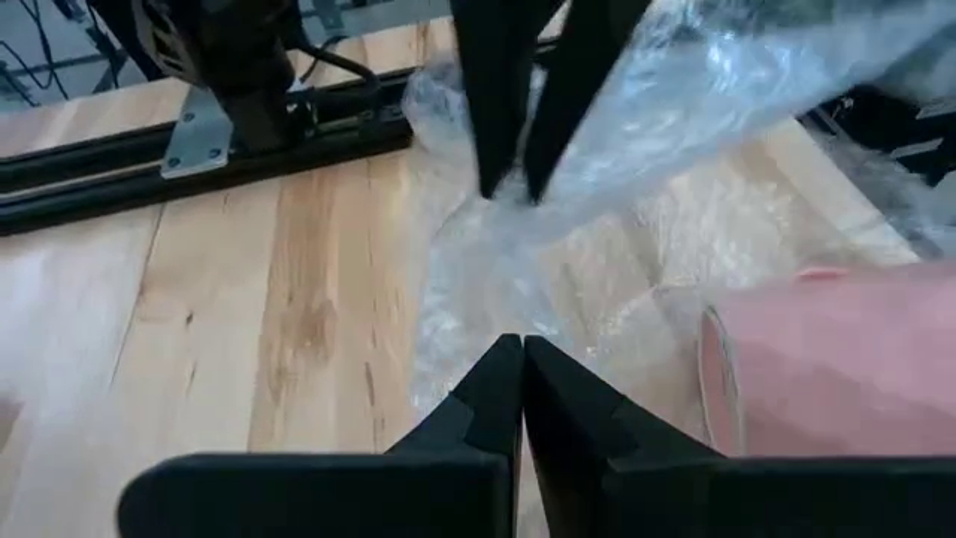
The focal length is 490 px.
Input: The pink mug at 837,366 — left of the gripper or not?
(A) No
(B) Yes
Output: (A)
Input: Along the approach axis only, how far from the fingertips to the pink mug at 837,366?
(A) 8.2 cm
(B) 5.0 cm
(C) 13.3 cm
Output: (A)
